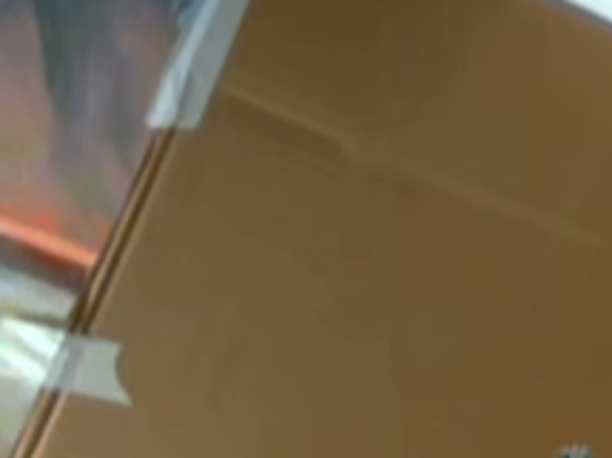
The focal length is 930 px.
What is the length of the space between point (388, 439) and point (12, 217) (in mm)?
392

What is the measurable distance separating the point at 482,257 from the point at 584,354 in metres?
0.14

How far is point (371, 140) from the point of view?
0.90 m

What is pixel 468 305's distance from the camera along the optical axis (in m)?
0.89

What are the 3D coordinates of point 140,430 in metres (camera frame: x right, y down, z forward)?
(-0.140, 0.180, 0.880)

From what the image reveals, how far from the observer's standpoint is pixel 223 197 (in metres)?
0.90

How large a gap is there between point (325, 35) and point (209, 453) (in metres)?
0.41

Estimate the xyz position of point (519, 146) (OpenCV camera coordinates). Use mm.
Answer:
(214, -83, 905)

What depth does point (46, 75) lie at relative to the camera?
900 mm

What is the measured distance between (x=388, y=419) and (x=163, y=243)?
0.26 m

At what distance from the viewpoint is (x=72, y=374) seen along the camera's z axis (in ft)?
2.89

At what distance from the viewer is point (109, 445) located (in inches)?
34.59

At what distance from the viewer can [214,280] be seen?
35.02 inches

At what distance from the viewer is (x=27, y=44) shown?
0.90 metres

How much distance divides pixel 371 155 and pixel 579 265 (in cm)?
23.5

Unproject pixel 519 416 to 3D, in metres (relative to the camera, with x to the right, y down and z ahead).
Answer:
(0.210, 0.185, 0.889)

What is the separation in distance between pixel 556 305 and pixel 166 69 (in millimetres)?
435

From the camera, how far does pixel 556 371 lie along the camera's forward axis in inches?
35.13
